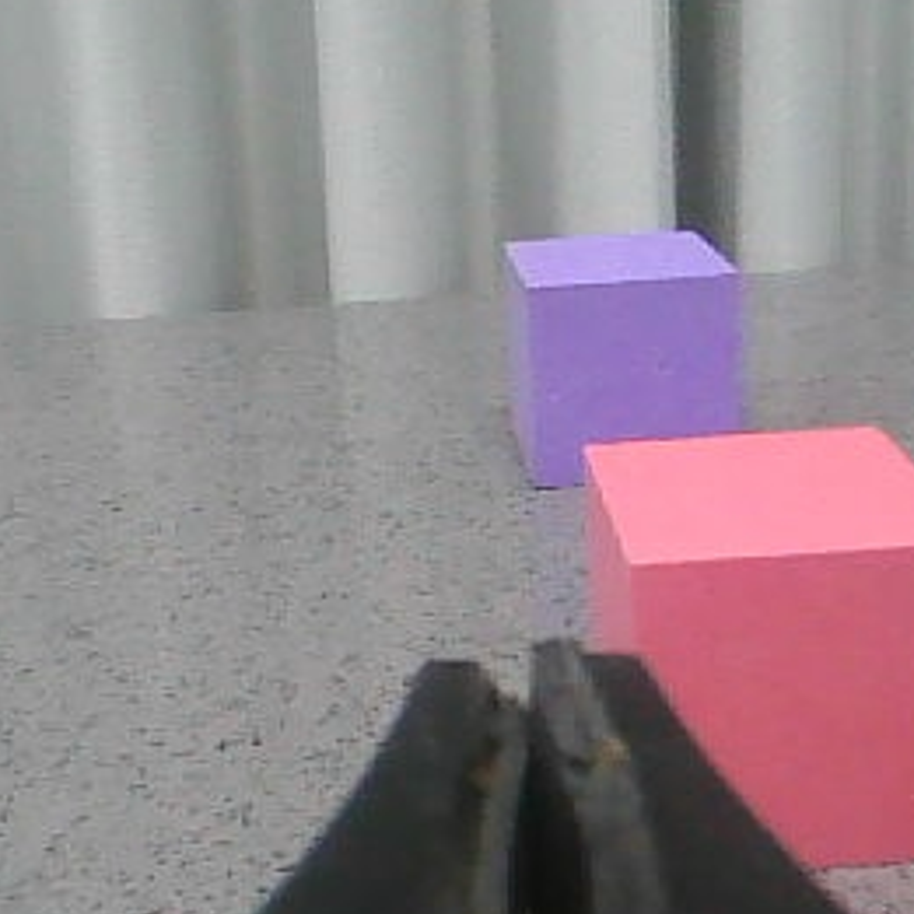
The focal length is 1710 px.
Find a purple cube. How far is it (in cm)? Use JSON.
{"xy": [625, 348], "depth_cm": 48.3}
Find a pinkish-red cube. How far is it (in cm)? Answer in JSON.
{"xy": [786, 635], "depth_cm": 28.9}
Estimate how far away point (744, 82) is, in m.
0.726
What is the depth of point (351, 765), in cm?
34.7
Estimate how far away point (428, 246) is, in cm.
72.3
